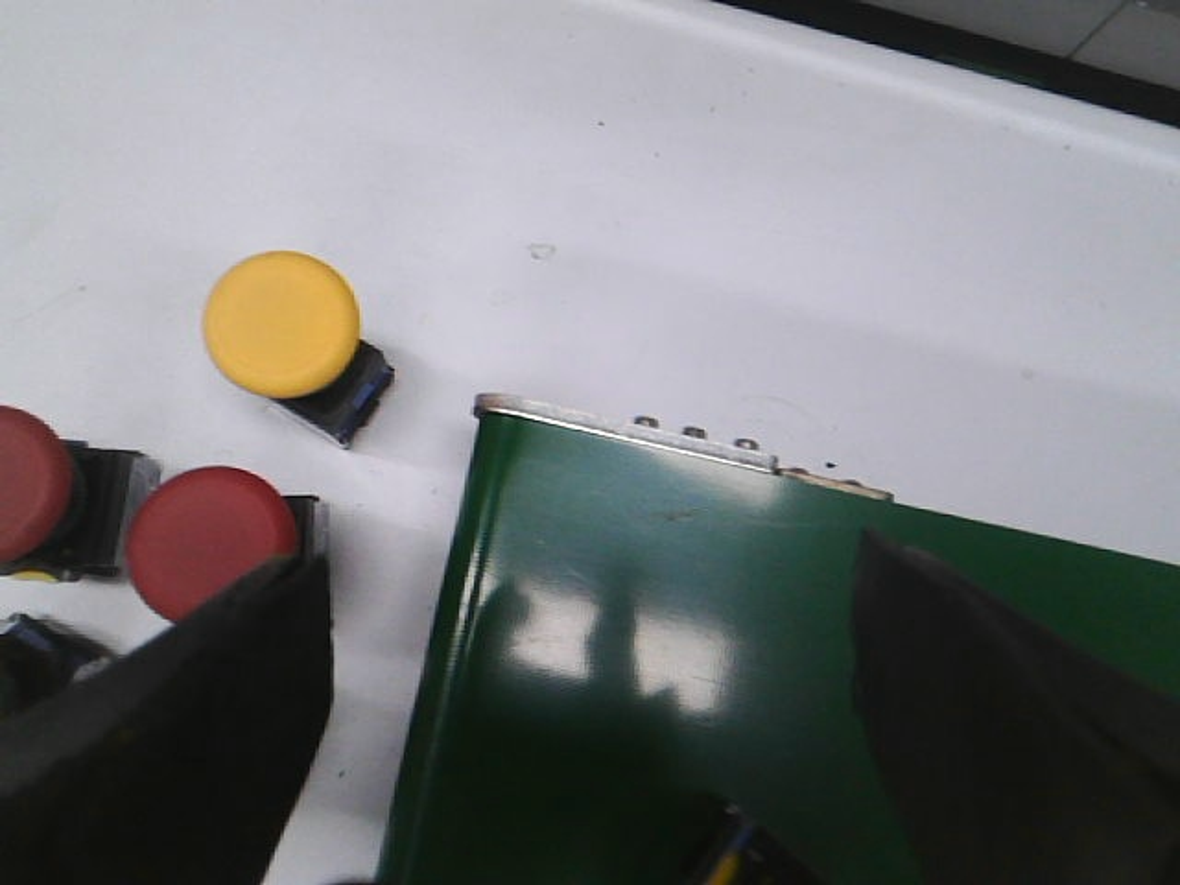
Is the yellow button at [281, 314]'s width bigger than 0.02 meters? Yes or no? Yes.
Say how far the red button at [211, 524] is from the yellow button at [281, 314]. Roughly 0.055 meters.
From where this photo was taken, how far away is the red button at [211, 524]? Roughly 0.216 meters.
